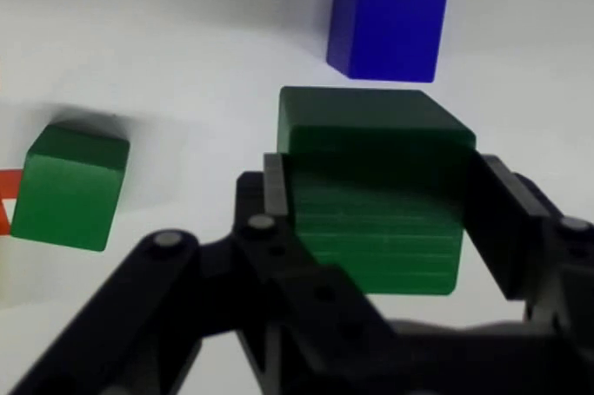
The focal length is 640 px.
the green block at column 76, row 160 width estimate - 0.047 m
estimated depth of the green block at column 76, row 160 - 0.319 m
lens-to-blue block at column 385, row 23 distance - 0.319 m
